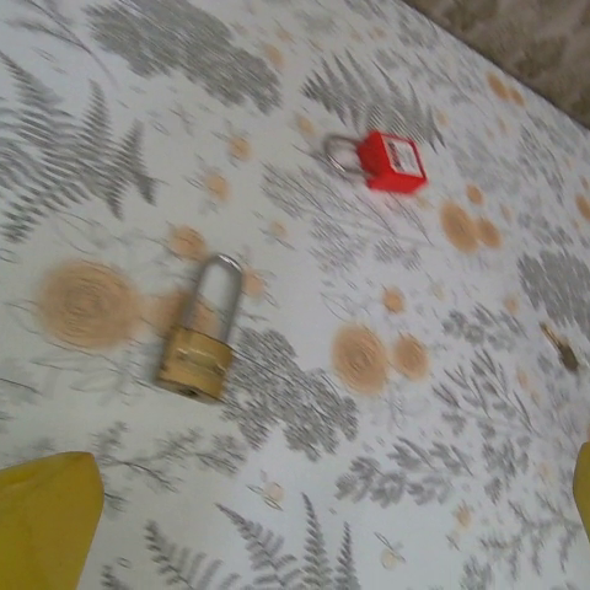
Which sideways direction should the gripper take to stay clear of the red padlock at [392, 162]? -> left
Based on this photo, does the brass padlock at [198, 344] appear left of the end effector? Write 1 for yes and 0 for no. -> 1
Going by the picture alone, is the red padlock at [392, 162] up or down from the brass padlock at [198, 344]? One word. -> up
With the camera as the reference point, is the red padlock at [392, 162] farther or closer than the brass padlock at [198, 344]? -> farther
